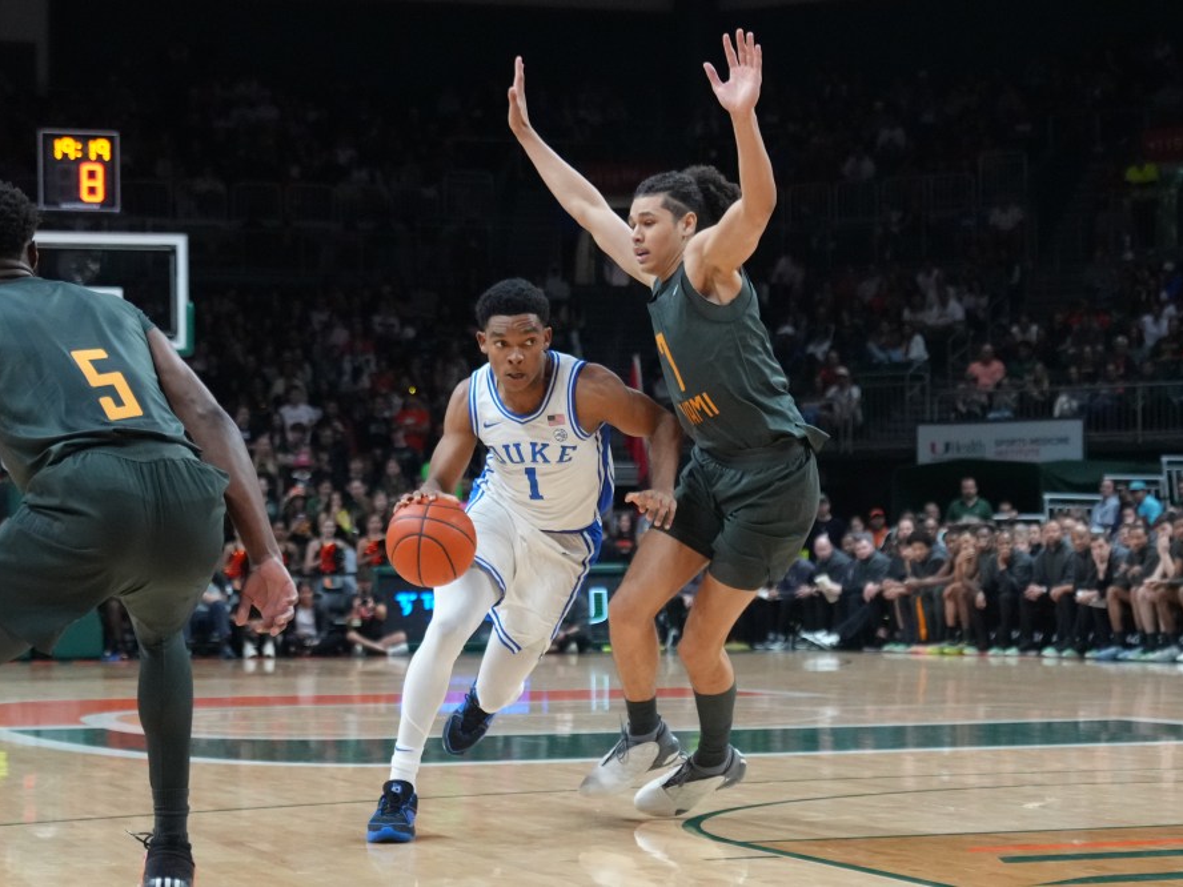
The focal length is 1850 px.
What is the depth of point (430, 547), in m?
5.730
